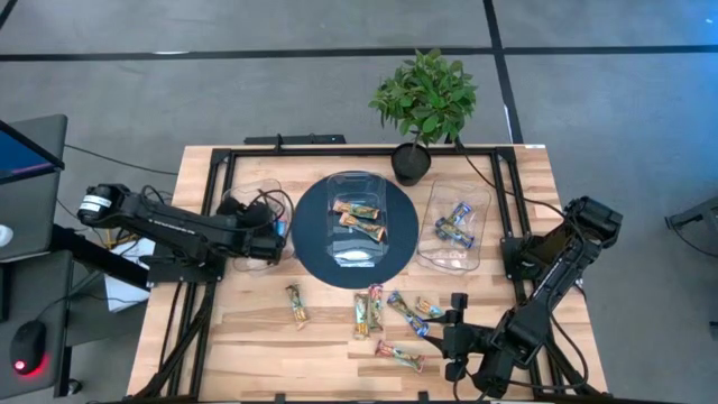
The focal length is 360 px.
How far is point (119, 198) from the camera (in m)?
0.727
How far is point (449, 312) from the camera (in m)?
0.788
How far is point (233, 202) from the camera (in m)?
0.902
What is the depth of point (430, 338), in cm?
81.6
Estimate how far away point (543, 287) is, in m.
0.649
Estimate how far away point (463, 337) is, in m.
0.724
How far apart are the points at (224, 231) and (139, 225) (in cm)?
19.6
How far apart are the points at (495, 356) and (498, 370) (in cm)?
3.9
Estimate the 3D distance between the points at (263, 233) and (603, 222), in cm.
75.5
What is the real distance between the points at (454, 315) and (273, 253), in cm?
42.5
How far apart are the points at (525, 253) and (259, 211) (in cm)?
66.9
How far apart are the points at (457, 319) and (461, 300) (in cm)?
4.6
